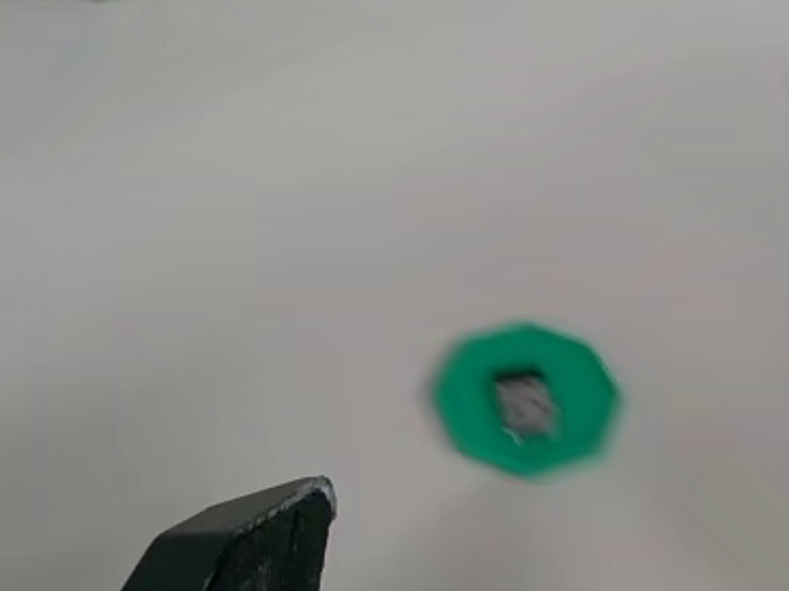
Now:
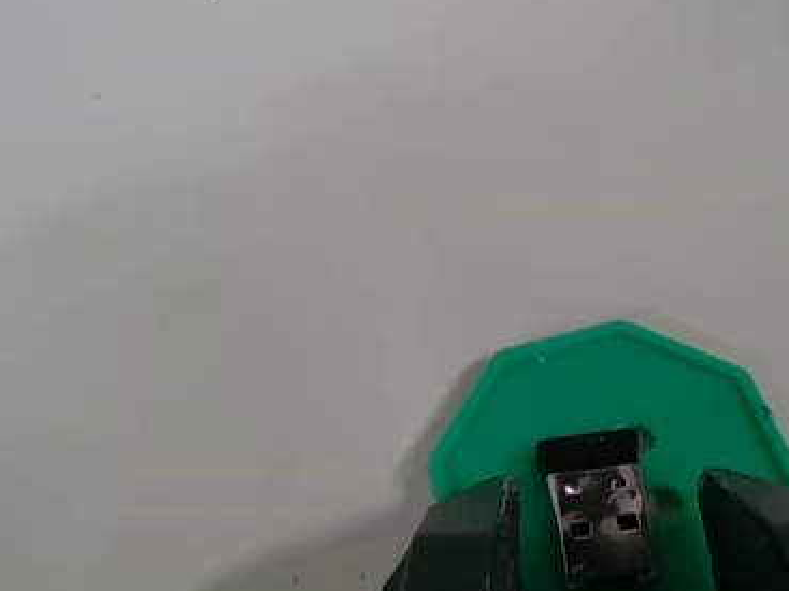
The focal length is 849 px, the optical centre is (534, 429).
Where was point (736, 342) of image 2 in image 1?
[586, 330]
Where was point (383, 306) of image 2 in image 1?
[395, 306]
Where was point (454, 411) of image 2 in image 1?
[437, 358]
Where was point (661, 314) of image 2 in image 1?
[547, 316]
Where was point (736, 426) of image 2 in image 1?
[584, 366]
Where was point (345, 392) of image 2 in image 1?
[376, 347]
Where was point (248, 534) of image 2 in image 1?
[327, 413]
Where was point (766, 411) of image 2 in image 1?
[600, 360]
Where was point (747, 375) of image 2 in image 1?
[590, 343]
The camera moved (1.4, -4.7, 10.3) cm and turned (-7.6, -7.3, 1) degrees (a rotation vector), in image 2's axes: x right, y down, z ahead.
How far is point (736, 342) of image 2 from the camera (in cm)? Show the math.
Same point in image 1: (586, 330)
Lens distortion: small
Corrected for the turn = (586, 330) rotated by (7.6, 7.3, -1) degrees = (696, 209)
Parallax in y = 209 - 342 = -133 px
Pixels from centre = 209 - 429 = -220 px
Depth = (focal length * move down - pixels from centre * move ahead) / parallax = (849 * (-4.7) - (-220) * 10.3) / (-133) = (-3990.3 - (-2266)) / (-133) = -1724.3 / (-133) = 13.0 cm
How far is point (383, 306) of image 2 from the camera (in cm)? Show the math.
Same point in image 1: (395, 306)
Lens distortion: small
Corrected for the turn = (395, 306) rotated by (7.6, 7.3, -1) degrees = (499, 192)
Parallax in x = 499 - 383 = 116 px
Pixels from centre = 499 - 534 = -35 px
Depth = (focal length * move right - pixels from centre * move ahead) / parallax = (849 * 1.4 - (-35) * 10.3) / 116 = (1188.6 - (-360.5)) / 116 = 1549.1 / 116 = 13.4 cm
